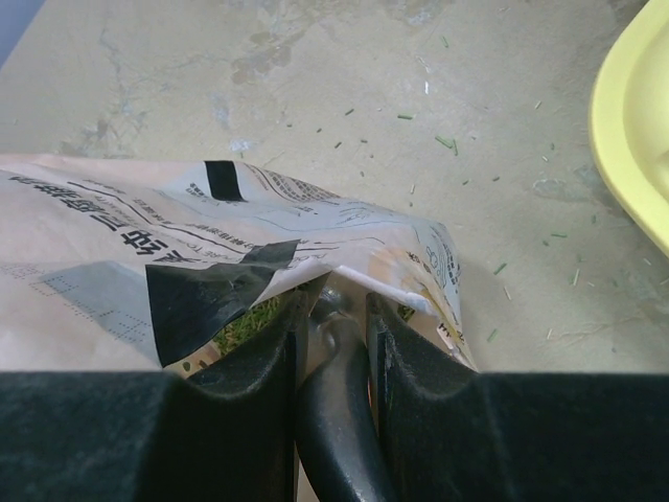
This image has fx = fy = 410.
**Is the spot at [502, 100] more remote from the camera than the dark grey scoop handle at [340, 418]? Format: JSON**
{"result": true}

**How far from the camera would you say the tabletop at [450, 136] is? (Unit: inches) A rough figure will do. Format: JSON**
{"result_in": 12}

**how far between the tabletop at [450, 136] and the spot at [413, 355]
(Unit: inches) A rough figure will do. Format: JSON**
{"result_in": 9}

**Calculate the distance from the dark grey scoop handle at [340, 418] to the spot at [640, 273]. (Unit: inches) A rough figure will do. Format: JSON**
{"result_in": 9}

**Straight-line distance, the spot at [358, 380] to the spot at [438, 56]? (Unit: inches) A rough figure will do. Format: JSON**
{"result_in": 11}

